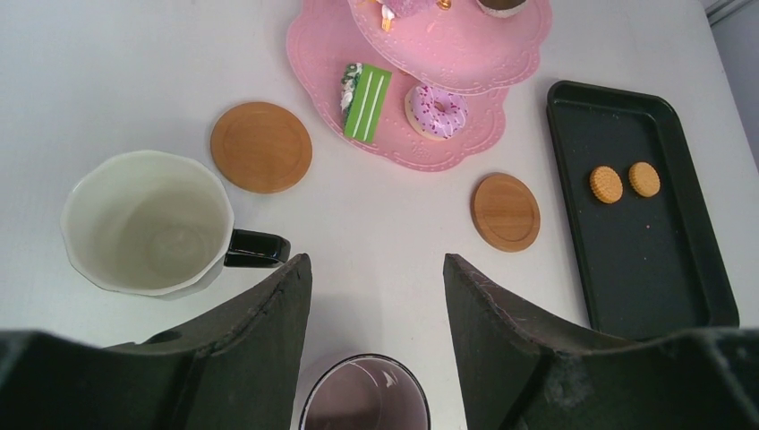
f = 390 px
Provide the 3D position vector of the pink donut in the camera's frame, axes x right, y down, z forward, in m.
(0.058, -0.114, 0.403)

where is the green striped pastry relative to the camera? answer as x, y, z in m, using x right, y down, z forward.
(-0.016, -0.131, 0.362)

